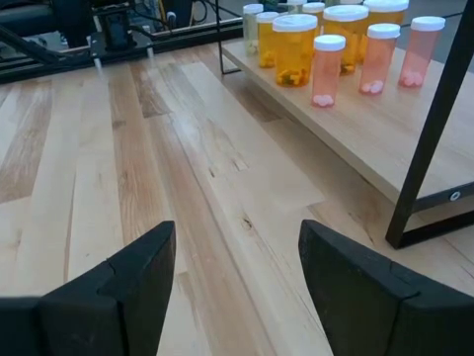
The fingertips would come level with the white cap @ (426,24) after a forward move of 23.1 centimetres.
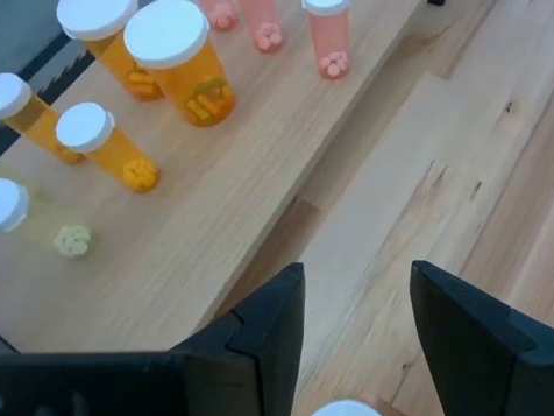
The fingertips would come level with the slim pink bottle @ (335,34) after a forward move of 15.8 centimetres.
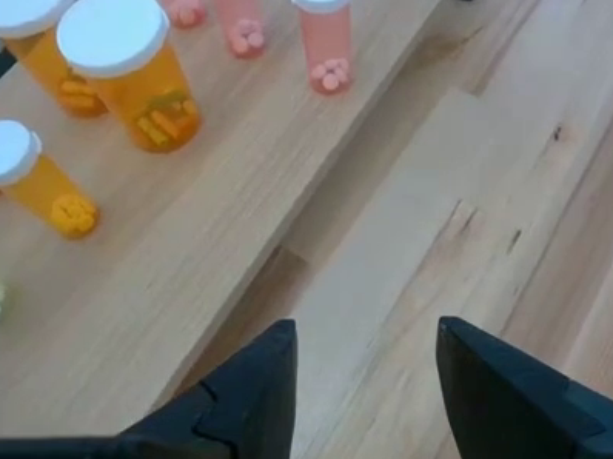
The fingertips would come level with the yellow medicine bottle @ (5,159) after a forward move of 9.6 centimetres.
